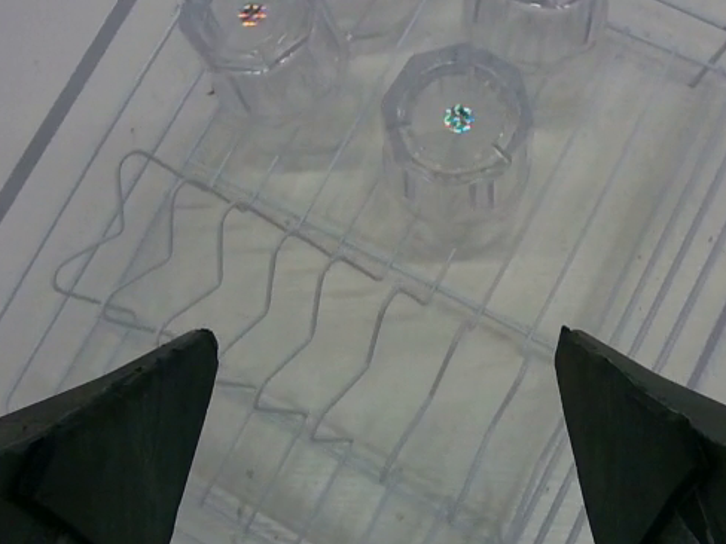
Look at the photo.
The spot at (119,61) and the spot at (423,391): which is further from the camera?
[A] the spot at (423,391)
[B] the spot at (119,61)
[B] the spot at (119,61)
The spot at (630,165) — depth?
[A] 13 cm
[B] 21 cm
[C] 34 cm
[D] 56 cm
[C] 34 cm
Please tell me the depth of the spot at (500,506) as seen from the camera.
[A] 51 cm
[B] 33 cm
[B] 33 cm
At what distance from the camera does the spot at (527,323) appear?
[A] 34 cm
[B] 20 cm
[A] 34 cm
